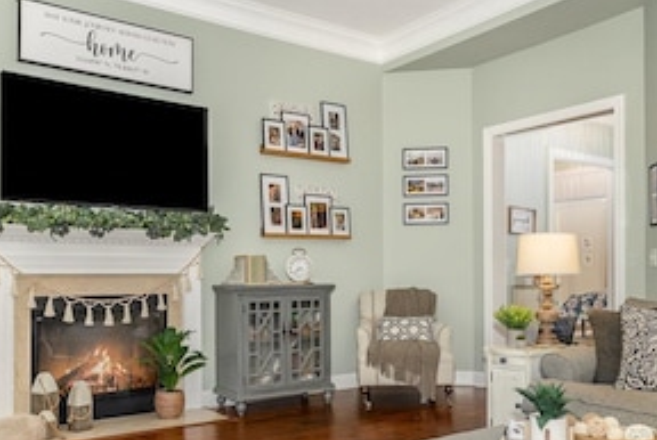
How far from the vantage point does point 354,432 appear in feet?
13.6

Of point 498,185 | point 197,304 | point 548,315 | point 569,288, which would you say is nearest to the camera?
point 548,315

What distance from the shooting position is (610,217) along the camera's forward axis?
25.1ft

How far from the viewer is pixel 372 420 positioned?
4481mm

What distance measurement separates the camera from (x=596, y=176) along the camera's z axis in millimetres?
7949

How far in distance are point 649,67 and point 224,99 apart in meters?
3.05

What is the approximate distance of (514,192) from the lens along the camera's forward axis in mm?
6490

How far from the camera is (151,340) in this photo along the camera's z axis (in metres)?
4.64

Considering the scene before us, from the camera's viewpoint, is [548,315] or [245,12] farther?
[245,12]

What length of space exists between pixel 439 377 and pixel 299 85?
265cm

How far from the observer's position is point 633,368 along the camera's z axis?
3.11m

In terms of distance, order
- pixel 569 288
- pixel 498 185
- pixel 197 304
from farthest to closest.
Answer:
pixel 569 288 > pixel 498 185 > pixel 197 304

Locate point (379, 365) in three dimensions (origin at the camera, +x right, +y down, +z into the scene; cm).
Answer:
(40, 113, 505)

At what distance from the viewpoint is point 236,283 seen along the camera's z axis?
494 centimetres

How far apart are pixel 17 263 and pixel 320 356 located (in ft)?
7.31

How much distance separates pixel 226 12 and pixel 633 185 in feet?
10.7

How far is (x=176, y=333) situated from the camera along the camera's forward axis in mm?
4618

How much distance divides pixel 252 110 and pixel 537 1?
2.25 meters

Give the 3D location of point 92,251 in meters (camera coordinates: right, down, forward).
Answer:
(-1.54, 0.22, 4.43)

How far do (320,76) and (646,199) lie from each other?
9.17 ft

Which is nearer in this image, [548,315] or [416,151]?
[548,315]

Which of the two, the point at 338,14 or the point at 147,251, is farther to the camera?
the point at 338,14

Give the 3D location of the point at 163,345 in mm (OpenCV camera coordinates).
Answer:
(-1125, 870, 4551)
